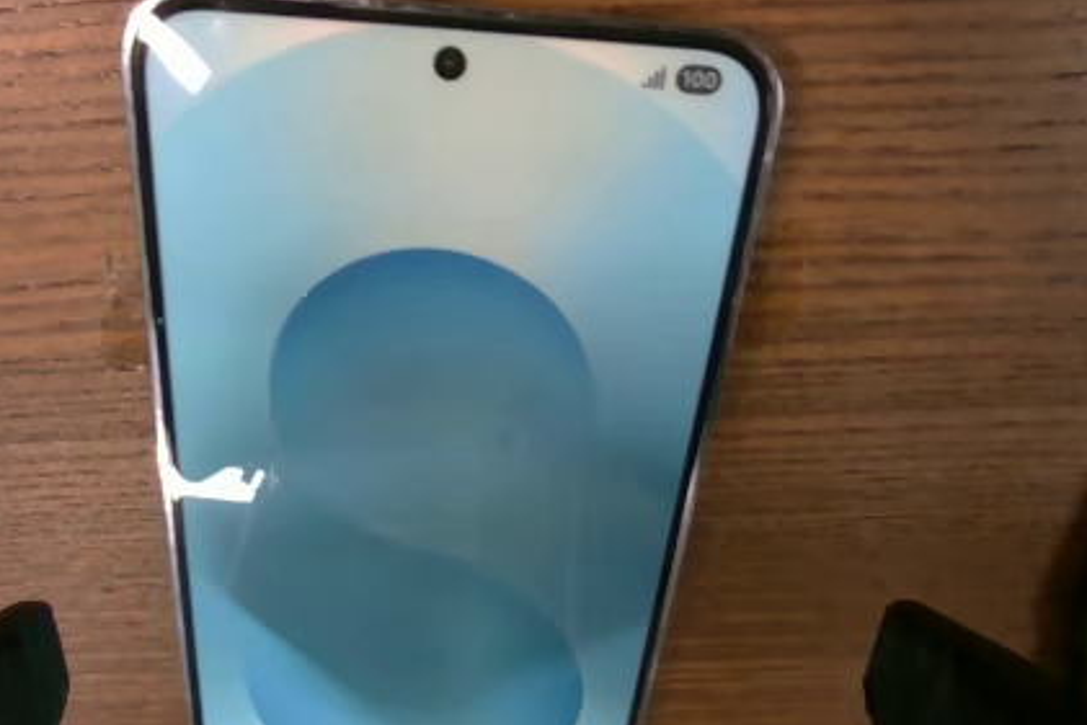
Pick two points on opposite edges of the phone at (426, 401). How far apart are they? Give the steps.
Real size ≈ 7.6 cm
Endpoints: (158, 401), (708, 401)
Size in pixels = 708 - 158 = 550 px
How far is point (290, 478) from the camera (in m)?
0.118
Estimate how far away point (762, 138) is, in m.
0.099
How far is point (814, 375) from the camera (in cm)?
11.3
